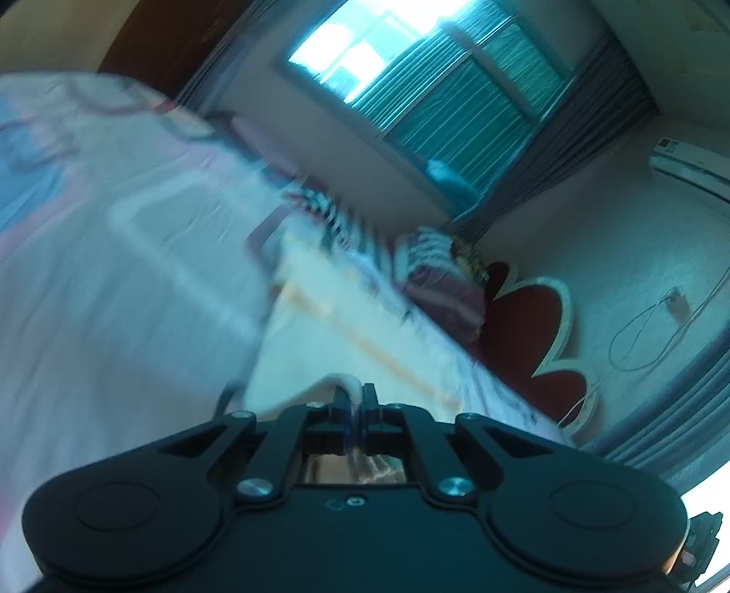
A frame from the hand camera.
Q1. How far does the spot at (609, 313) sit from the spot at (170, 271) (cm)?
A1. Around 177.8 cm.

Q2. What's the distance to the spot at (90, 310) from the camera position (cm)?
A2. Around 19.6 cm.

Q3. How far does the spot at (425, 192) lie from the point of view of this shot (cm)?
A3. Around 207.1 cm.

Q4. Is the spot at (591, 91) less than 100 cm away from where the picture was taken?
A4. Nope.

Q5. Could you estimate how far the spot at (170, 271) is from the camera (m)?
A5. Around 0.291 m.

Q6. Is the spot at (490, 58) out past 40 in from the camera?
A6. Yep.

